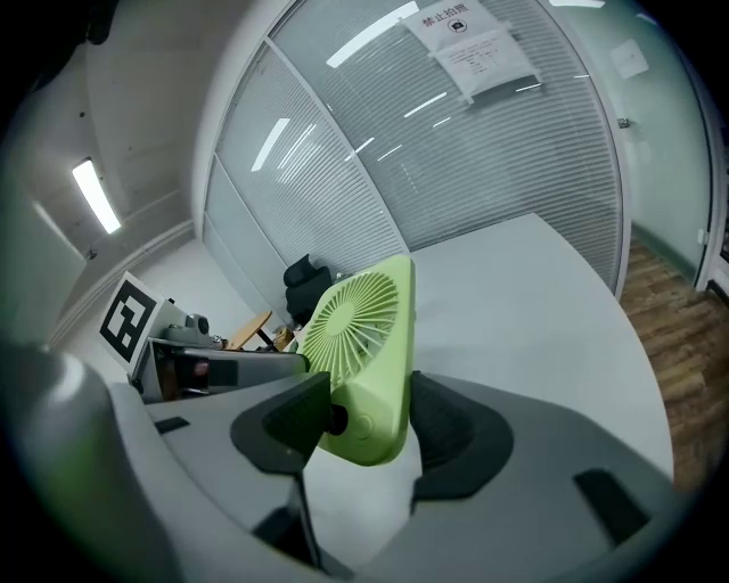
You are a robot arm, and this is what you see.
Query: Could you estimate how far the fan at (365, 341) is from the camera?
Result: The depth is 10.8cm.
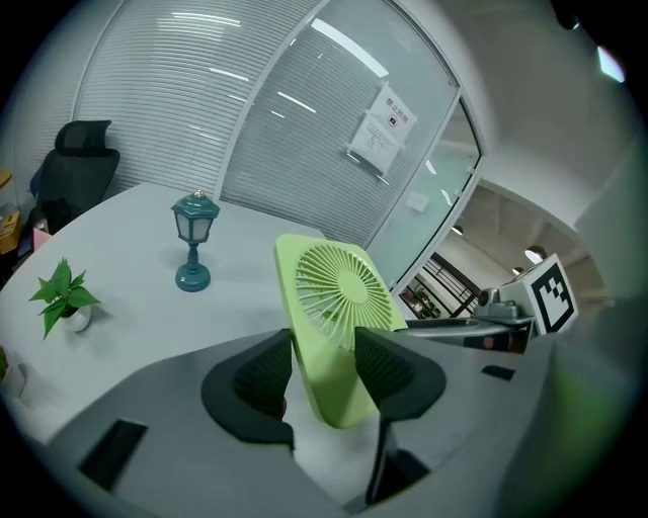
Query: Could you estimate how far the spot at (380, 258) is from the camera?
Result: The depth is 208.9cm.
